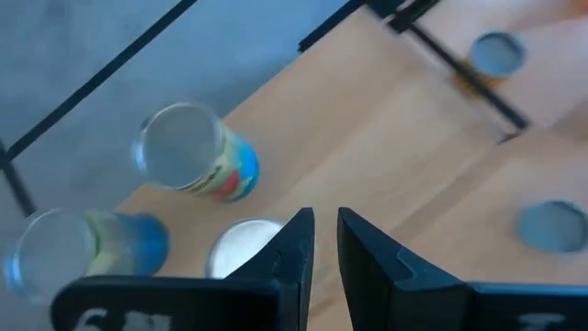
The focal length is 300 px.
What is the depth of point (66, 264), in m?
0.210
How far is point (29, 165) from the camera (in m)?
1.554
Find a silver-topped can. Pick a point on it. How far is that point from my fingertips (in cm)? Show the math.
Where the fingertips would meet: pixel (324, 220), depth ≈ 11.0 cm
Silver-topped can: pixel (195, 159), depth ≈ 21.0 cm
Ahead = object depth - fingertip depth = 21.0 - 11.0 = 10.0 cm
Right of the fingertips ≈ -8.2 cm
Down from the fingertips ≈ -2.5 cm
Distance = √(ahead² + right² + down²) = √(10.0² + (-8.2)² + (-2.5)²) = 13.2 cm
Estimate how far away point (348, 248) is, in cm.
8.9
